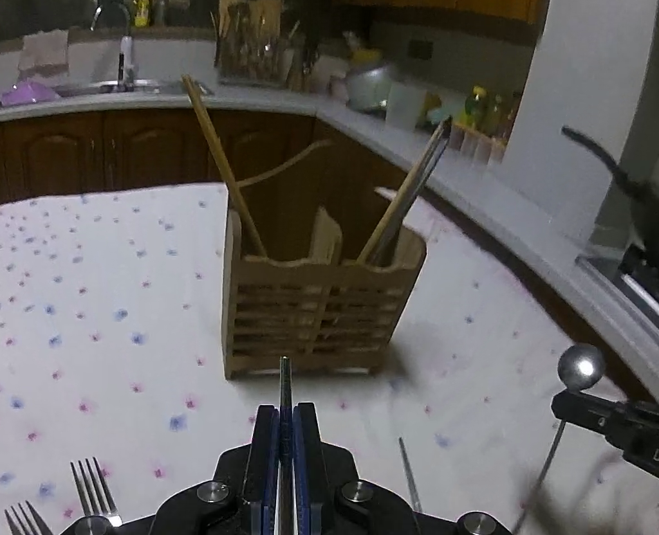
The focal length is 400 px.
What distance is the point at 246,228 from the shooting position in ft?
0.959

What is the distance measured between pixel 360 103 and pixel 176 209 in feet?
3.517

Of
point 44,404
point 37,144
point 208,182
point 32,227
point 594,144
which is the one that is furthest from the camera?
point 208,182

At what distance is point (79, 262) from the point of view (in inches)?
15.43

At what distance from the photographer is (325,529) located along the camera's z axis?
62 millimetres

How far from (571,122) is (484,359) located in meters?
0.743

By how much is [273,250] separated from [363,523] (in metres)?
0.276

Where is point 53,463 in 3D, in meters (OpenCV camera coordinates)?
(-0.187, 0.131, 0.198)

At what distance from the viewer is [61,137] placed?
39.29 inches

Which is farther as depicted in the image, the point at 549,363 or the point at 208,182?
the point at 208,182

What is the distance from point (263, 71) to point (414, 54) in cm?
68.9

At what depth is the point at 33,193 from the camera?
3.388 feet

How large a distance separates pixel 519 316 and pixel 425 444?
0.964 ft

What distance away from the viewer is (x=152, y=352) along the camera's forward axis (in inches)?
12.29

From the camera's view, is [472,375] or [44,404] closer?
[44,404]

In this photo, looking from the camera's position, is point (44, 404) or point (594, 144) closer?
point (44, 404)

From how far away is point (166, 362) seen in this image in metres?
0.309

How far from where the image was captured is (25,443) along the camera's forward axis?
0.201m

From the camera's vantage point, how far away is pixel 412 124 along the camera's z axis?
1.296 metres

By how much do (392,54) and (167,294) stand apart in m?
1.824

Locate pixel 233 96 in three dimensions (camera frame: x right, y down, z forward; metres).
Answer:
(-0.321, -0.613, 1.290)

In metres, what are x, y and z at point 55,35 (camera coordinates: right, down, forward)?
(-1.077, -1.027, 1.149)

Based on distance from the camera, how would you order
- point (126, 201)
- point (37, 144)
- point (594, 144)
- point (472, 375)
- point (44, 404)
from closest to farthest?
point (44, 404), point (472, 375), point (126, 201), point (594, 144), point (37, 144)
